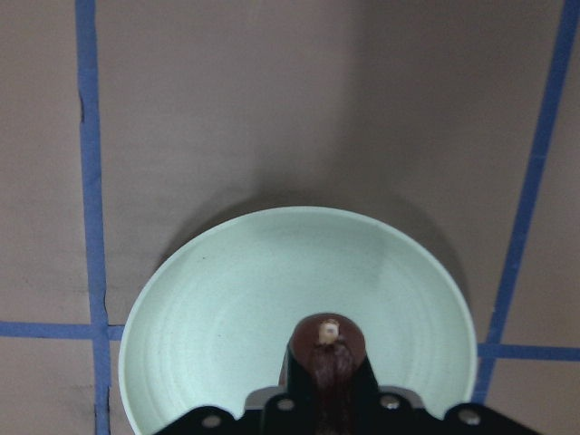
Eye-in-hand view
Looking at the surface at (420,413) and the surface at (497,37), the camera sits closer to the surface at (420,413).
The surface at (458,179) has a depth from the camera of 9.2 in.
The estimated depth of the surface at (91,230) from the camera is 9.2 in.
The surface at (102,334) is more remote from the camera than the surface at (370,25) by 1.5 in.
